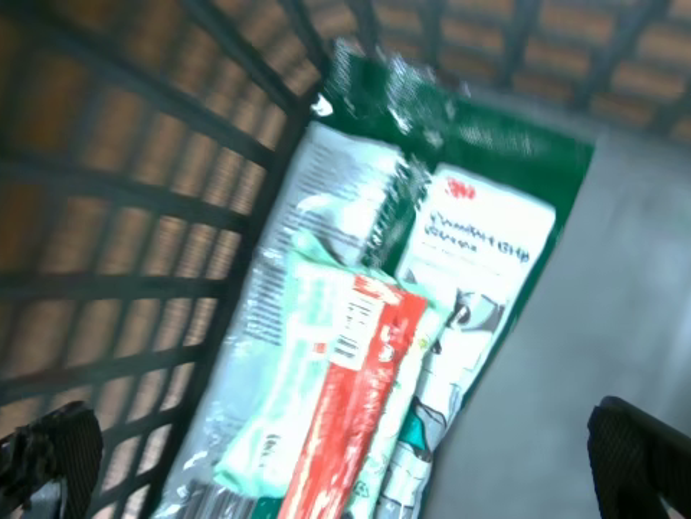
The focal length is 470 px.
**Question:** What's the depth to the surface at [10, 154]? Report lengths in inches. Round it.
**Answer:** Approx. 5 in

**Question:** How far is it from the packets near [373, 362] over to the basket near [101, 189]? Report lengths in inches. Round it.
**Answer:** Approx. 5 in

**Question:** Which has the lower depth value, the packets near [373, 362] or the basket near [101, 189]?
**Answer:** The basket

**Question:** Which of the surface at [156, 299] and the surface at [81, 46] is at the front, depth-wise?
**Answer:** The surface at [81, 46]

**Question:** What's the spatial distance between the surface at [156, 299] and the surface at [550, 156]? Report lengths in inches. Round it.
**Answer:** Approx. 8 in

**Question:** What distance is the surface at [550, 107] from the camera at? Report lengths in inches. Round it.
**Answer:** Approx. 9 in

**Question:** Could you estimate how far the surface at [179, 111] is from the camera? Report lengths in inches. Round it.
**Answer:** Approx. 7 in

